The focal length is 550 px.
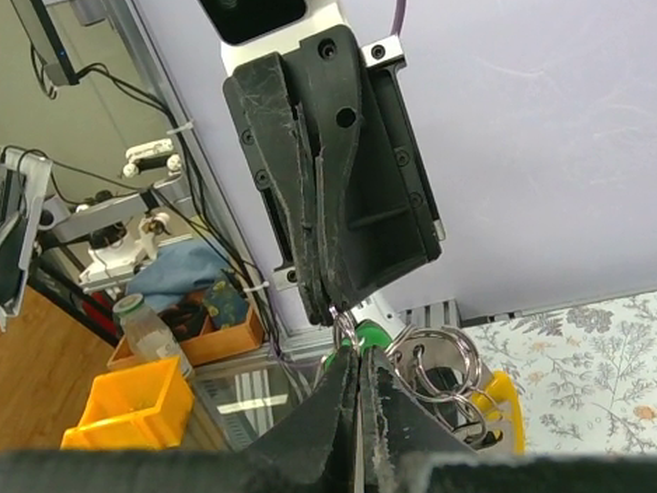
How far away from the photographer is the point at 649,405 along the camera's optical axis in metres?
0.559

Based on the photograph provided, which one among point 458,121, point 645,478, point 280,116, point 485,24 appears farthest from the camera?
point 458,121

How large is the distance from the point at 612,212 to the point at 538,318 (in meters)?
0.182

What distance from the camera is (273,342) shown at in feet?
2.934

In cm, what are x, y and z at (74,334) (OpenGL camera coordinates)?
(-112.5, -39.2, -248.2)

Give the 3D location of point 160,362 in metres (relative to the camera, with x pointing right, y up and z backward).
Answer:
(-0.249, -0.172, -0.820)

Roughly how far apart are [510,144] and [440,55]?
149mm

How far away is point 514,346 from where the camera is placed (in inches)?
28.18

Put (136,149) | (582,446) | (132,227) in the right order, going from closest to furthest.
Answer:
1. (582,446)
2. (132,227)
3. (136,149)

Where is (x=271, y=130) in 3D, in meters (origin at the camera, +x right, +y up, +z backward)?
(-0.022, 0.044, -0.217)

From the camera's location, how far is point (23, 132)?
2.528m

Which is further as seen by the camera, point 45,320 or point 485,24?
point 45,320

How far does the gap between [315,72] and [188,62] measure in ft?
1.866

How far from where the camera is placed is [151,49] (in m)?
0.724

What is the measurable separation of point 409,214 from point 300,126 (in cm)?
5.5

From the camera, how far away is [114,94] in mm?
2399

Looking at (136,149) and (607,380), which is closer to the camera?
(607,380)

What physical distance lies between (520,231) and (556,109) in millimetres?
176

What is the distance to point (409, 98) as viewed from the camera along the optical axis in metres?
0.722

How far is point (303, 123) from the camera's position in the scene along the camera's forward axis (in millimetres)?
213

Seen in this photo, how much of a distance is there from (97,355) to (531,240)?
7.319 ft

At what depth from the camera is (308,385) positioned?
31.63 inches
